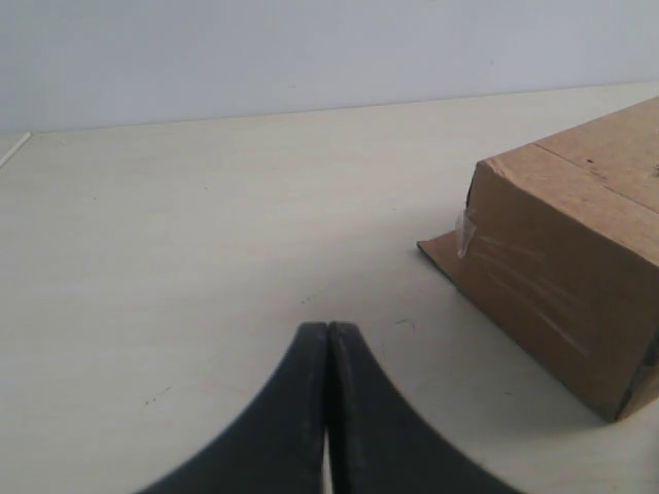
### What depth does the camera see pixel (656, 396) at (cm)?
28.5

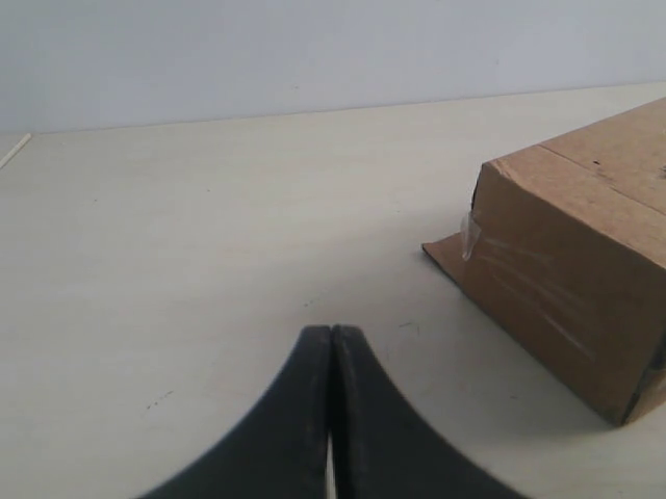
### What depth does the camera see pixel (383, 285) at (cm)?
38.8

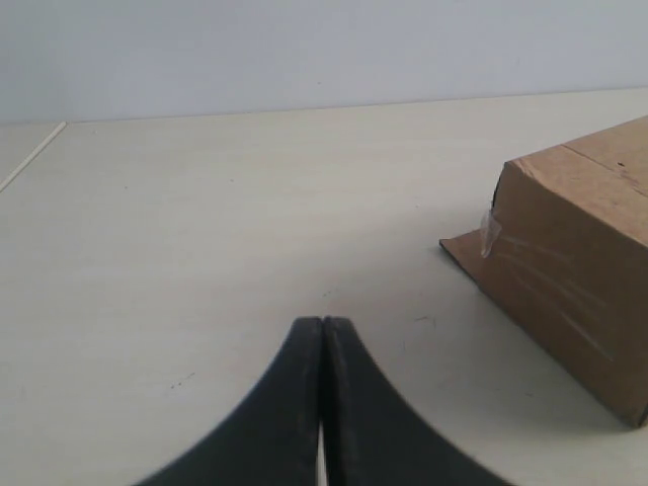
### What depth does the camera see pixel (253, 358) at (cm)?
33.2

